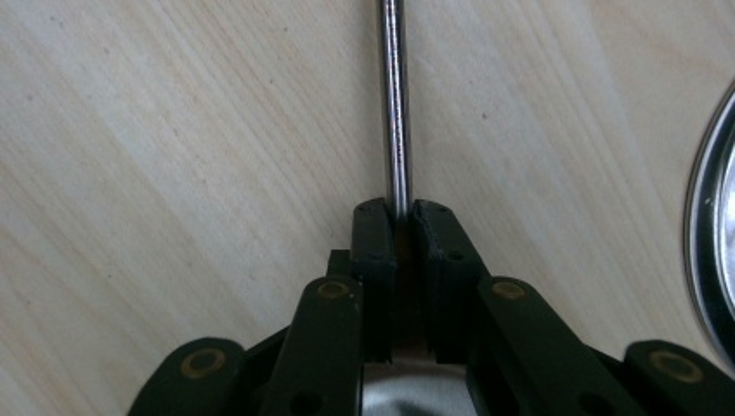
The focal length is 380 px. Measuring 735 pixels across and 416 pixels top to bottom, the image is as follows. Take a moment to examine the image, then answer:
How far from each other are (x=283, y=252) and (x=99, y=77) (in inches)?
2.72

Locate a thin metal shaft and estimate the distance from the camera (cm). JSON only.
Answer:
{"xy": [394, 104], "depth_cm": 9.6}

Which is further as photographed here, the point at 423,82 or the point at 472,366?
the point at 423,82

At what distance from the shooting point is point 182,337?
0.111 metres

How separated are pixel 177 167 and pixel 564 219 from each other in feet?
0.376

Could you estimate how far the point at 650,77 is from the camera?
0.362 feet

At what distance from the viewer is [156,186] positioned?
0.106 meters

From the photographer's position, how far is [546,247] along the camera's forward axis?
11.5 cm

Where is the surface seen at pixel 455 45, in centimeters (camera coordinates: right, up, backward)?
(2.5, 4.6, -10.6)

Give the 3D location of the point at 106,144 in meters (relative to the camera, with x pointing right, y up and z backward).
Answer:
(-0.072, 0.017, -0.104)

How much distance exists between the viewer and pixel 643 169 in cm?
11.4

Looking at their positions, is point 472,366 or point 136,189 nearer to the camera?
point 472,366

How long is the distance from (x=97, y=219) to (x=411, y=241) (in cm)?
8.8

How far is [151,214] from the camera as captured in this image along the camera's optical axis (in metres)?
0.107

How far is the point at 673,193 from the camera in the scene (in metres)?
0.115

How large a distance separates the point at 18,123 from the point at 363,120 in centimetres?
9.4

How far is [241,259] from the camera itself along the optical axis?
11.0 centimetres
